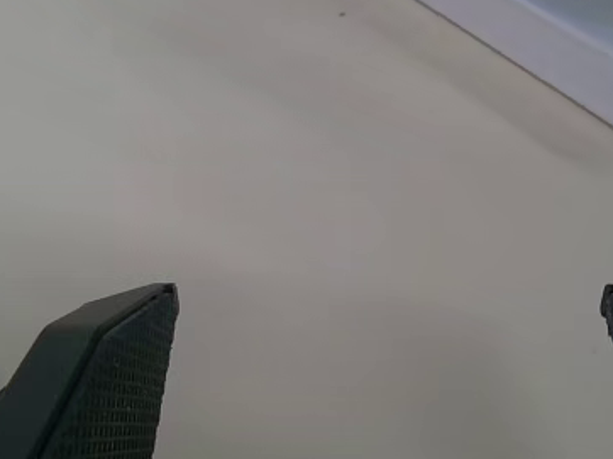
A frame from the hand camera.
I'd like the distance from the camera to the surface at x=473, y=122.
Depth: 200 mm.
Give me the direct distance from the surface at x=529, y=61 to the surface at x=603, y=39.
Somewhere around 28 mm.
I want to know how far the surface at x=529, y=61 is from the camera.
211 mm, roughly.
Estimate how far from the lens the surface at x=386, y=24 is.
224 mm from the camera.
